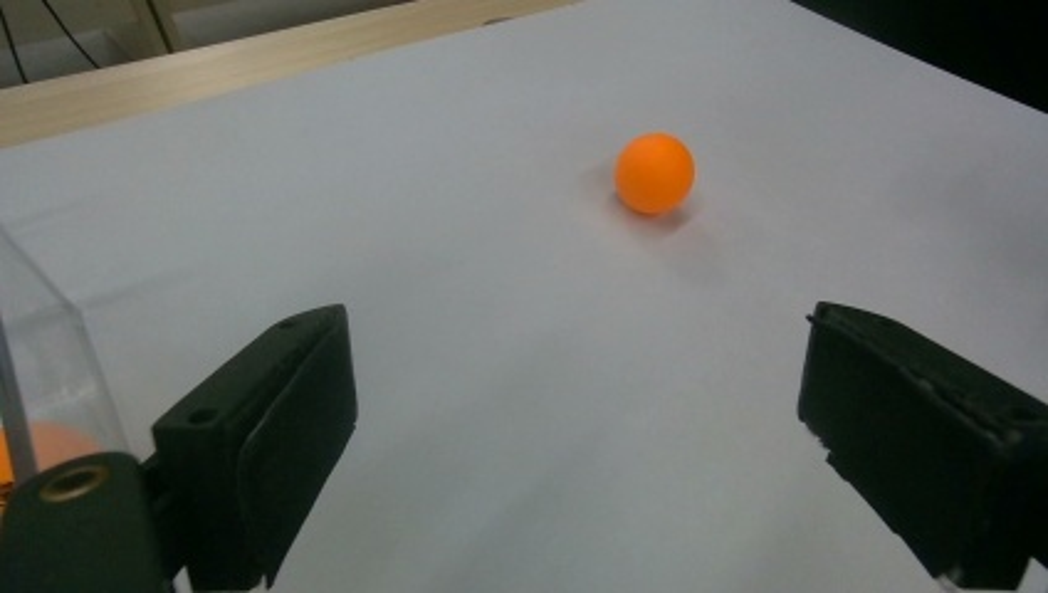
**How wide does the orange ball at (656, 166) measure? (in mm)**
I'd estimate 38 mm.

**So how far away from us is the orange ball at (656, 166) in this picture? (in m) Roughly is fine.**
0.26 m from the camera.

